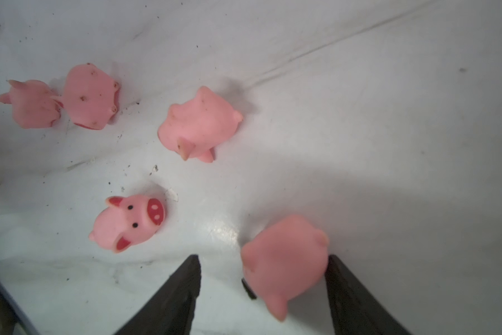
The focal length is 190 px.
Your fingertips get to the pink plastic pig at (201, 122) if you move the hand 0.029 metres left, 0.059 metres up and 0.033 metres forward.
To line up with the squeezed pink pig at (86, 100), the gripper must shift left.
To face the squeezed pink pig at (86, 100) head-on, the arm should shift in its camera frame up.
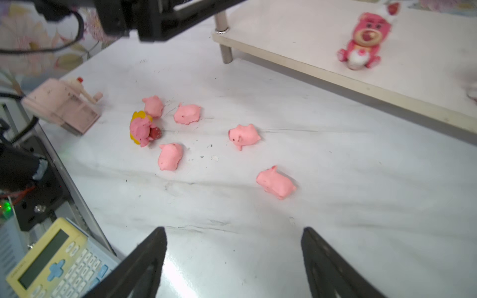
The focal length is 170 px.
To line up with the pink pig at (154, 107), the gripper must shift left.
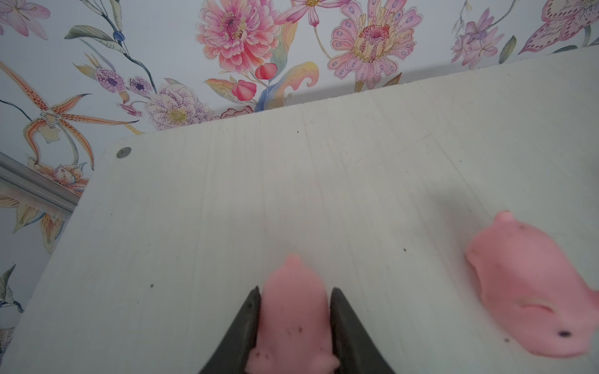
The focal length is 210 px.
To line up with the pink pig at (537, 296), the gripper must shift right.
